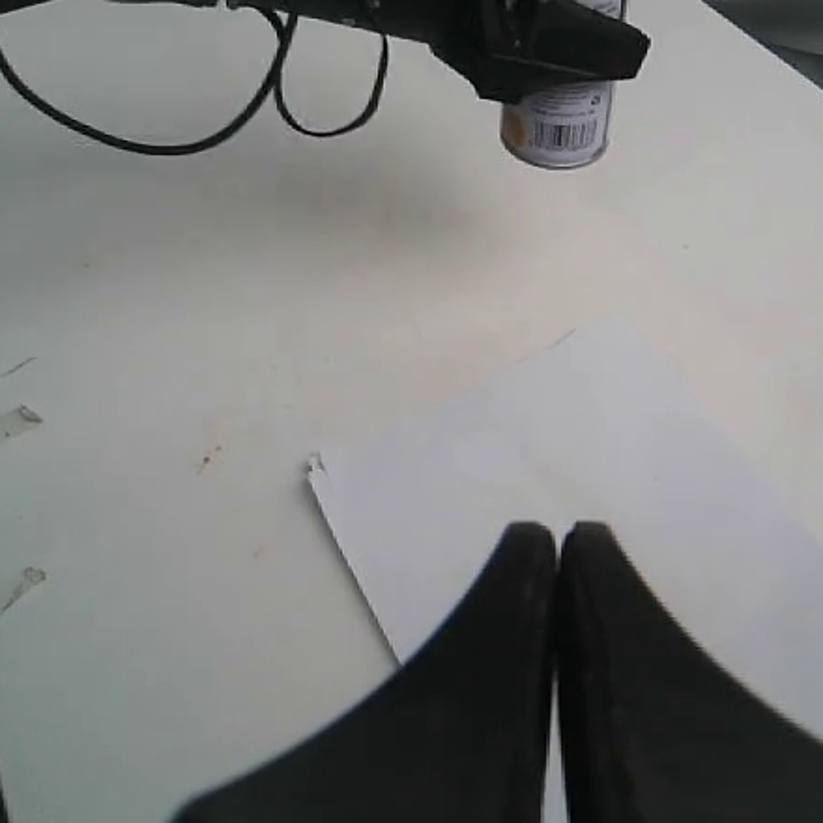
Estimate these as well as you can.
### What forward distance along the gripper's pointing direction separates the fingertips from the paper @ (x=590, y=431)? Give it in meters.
0.402

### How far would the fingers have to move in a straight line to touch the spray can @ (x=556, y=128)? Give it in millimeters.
419

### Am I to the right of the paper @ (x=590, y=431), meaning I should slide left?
no

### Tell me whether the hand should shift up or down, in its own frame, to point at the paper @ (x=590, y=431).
down

